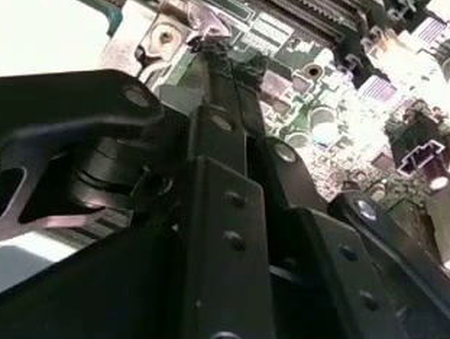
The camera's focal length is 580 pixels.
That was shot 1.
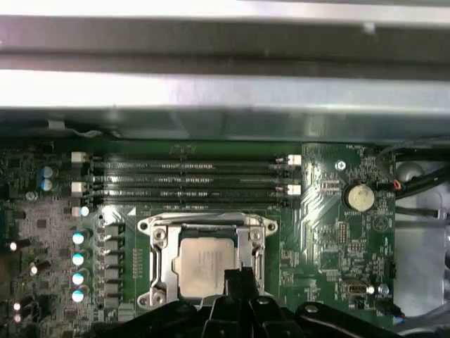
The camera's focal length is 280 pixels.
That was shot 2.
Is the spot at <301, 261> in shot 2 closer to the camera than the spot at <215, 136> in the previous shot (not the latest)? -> no
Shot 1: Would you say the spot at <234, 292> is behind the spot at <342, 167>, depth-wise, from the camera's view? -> no
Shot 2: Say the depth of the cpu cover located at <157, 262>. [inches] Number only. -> 8
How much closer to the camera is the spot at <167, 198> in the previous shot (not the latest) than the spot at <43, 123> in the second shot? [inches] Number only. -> 2
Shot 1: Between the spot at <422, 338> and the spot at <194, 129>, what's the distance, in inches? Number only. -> 2
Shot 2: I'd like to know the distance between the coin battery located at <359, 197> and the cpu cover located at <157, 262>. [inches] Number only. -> 6
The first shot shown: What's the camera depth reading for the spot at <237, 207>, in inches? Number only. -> 4
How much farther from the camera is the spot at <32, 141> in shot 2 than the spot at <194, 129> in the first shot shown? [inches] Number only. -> 3
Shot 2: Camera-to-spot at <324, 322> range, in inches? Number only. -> 4
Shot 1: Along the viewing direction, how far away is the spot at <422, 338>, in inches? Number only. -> 4
